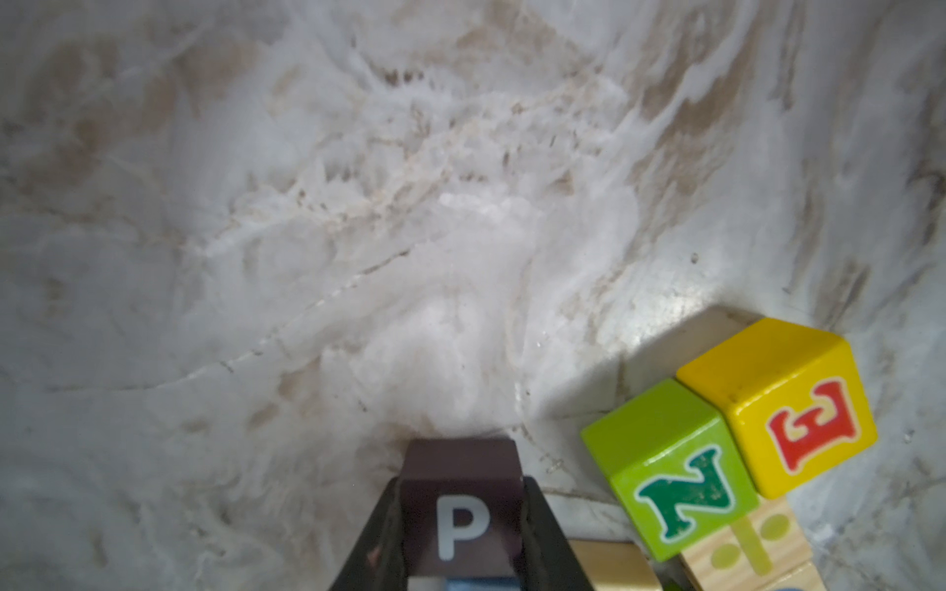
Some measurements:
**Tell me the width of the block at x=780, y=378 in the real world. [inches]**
1.2

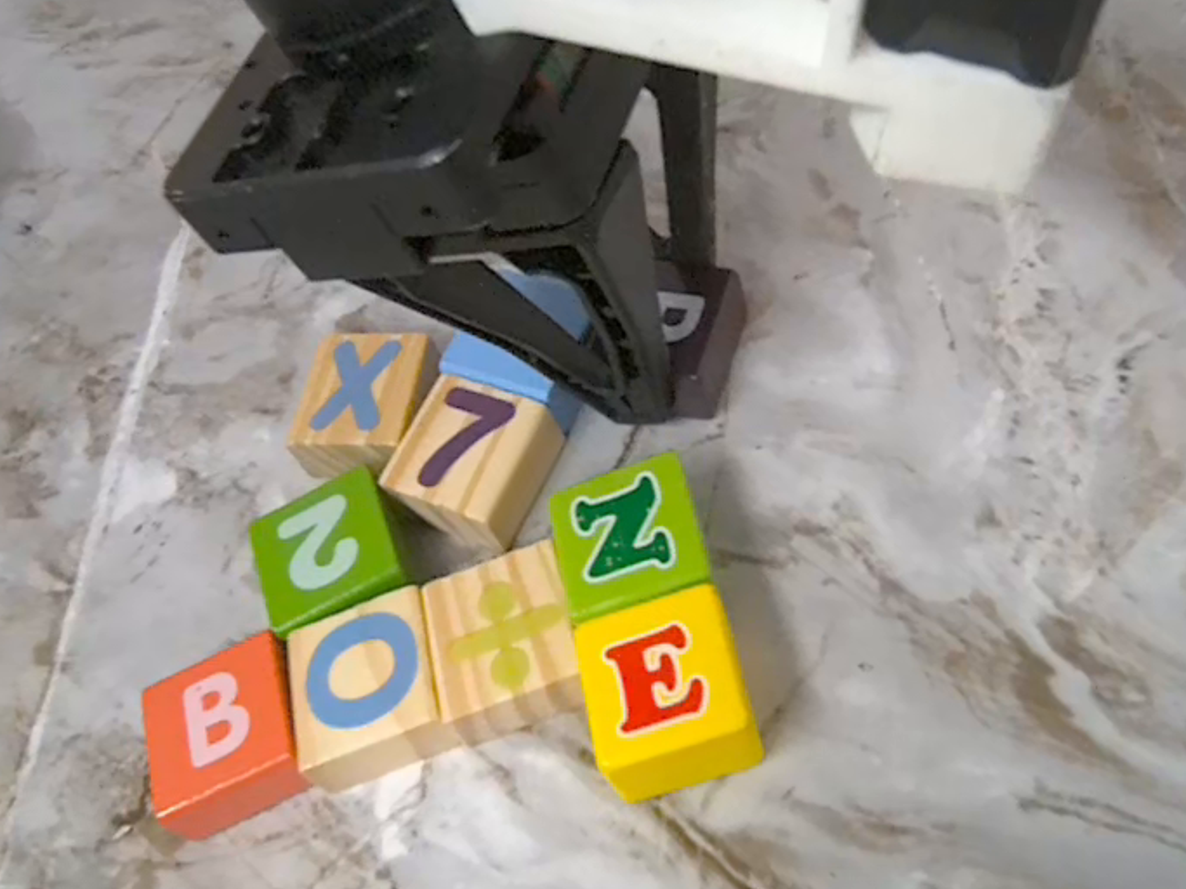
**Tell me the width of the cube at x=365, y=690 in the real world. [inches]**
1.2

